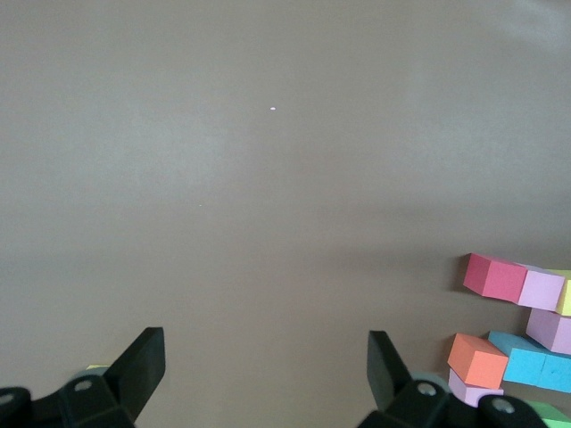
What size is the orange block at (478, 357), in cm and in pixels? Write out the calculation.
Actual size ≈ 8.2 cm
Edges: (470, 384), (484, 339)
Size in the image = sqrt((484 - 470)^2 + (384 - 339)^2) = 47 px
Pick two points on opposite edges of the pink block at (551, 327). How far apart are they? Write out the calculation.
Actual size ≈ 6.0 cm
Edges: (547, 348), (555, 313)
Size in the image = sqrt((555 - 547)^2 + (348 - 313)^2) = 36 px
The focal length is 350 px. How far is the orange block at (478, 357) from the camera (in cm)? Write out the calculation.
Distance = focal length * actual size / size in the image = 350 * 8.2 / 47 = 61.1 cm
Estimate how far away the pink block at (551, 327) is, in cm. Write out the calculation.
Distance = focal length * actual size / size in the image = 350 * 6.0 / 36 = 58.3 cm
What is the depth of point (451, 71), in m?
0.565
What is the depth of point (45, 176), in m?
0.582
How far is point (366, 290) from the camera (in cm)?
61.1
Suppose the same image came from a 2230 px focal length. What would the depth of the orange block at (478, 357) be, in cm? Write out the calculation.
Distance = focal length * actual size / size in the image = 2230 * 8.2 / 47 = 389.1 cm
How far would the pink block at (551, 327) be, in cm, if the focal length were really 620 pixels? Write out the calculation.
Distance = focal length * actual size / size in the image = 620 * 6.0 / 36 = 103.3 cm
